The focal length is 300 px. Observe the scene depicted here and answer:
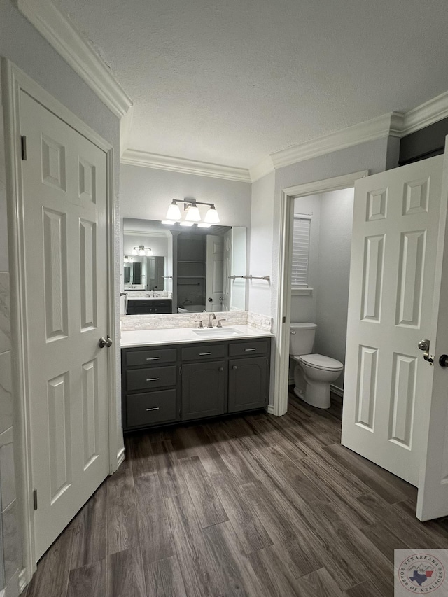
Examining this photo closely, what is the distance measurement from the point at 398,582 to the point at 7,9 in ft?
9.24

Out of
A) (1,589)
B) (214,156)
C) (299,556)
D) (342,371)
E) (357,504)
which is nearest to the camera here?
(1,589)

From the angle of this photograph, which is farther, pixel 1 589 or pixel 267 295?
pixel 267 295

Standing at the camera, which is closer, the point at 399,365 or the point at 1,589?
the point at 1,589

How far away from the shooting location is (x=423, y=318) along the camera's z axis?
1867 millimetres

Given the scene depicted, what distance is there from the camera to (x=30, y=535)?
4.26 feet

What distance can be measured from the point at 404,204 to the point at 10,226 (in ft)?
7.11

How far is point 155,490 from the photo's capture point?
188cm

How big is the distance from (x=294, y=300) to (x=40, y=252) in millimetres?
2819

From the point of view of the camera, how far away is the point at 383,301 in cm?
208

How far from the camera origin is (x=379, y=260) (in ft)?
6.90

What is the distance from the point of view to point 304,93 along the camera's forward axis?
1827mm

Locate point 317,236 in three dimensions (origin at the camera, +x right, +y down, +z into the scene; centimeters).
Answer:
(112, -75, 362)

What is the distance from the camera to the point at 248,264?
3.31 m

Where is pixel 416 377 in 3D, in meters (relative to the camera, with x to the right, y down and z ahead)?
(1.23, 0.51, 1.92)

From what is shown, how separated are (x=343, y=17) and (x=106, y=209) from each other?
1.50 meters

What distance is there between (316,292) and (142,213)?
7.21 ft

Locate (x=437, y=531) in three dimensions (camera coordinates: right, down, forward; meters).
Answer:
(1.14, 1.25, 1.61)

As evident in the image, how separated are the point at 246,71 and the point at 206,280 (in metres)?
1.94

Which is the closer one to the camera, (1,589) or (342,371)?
(1,589)

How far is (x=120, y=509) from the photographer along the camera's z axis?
1.72m

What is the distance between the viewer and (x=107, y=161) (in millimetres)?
1834

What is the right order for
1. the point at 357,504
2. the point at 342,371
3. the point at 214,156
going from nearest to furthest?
the point at 357,504 → the point at 214,156 → the point at 342,371
